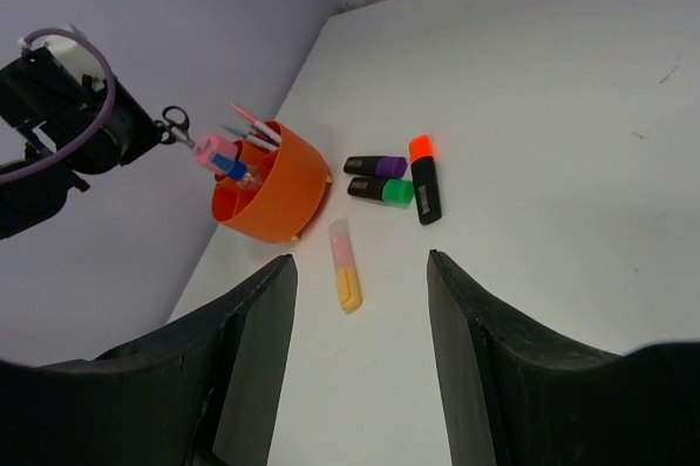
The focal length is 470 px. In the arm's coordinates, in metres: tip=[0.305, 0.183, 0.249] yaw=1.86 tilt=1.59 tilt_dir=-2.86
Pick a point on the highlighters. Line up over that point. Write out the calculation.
Highlighters: at (381, 191)
Going straight down, the gripper lands at: (616, 416)
Error right in the picture: about -0.157 m
Error up in the picture: about 0.258 m
Picture right, in the arm's axes = (cos(yaw), sin(yaw)) = (cos(1.86), sin(1.86)) = (-0.285, 0.958)
Picture up, in the arm's axes = (-sin(yaw), cos(yaw)) = (-0.958, -0.285)
Move = error right * picture right + error up * picture up = -0.157 * (-0.285, 0.958) + 0.258 * (-0.958, -0.285) = (-0.202, -0.224) m
Target = tip + move = (0.305, 0.183) + (-0.202, -0.224) = (0.103, -0.041) m
Length of the move = sqrt((-0.202)^2 + (-0.224)^2) = 0.302 m
Lined up to begin with (within 0.02 m)? 0.302 >= 0.02, so no
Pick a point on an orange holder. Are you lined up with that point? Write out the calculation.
Orange holder: at (276, 187)
Going straight down, the gripper lands at: (616, 416)
Error right in the picture: about -0.263 m
Error up in the picture: about 0.285 m
Picture right, in the arm's axes = (cos(yaw), sin(yaw)) = (cos(1.86), sin(1.86)) = (-0.285, 0.958)
Picture up, in the arm's axes = (-sin(yaw), cos(yaw)) = (-0.958, -0.285)
Move = error right * picture right + error up * picture up = -0.263 * (-0.285, 0.958) + 0.285 * (-0.958, -0.285) = (-0.198, -0.333) m
Target = tip + move = (0.305, 0.183) + (-0.198, -0.333) = (0.107, -0.150) m
Length of the move = sqrt((-0.198)^2 + (-0.333)^2) = 0.387 m
Lined up (within 0.02 m)? 0.387 >= 0.02, so no
